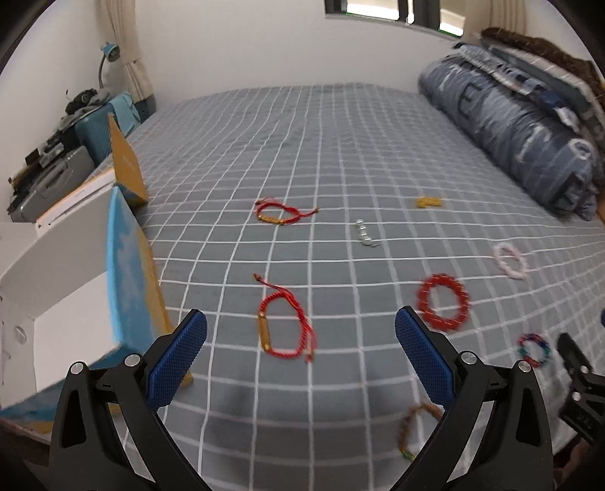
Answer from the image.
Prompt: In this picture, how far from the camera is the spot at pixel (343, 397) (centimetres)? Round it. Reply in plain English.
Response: Around 17cm.

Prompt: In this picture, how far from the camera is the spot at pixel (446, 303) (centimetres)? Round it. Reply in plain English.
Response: Around 23cm.

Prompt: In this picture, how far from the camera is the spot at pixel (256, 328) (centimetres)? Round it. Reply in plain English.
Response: Around 23cm.

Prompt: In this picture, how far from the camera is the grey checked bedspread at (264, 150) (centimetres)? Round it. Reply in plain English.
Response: Around 54cm.

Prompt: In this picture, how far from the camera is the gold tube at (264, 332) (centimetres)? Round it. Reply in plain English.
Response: Around 22cm.

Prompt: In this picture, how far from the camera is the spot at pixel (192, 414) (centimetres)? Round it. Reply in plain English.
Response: Around 16cm.

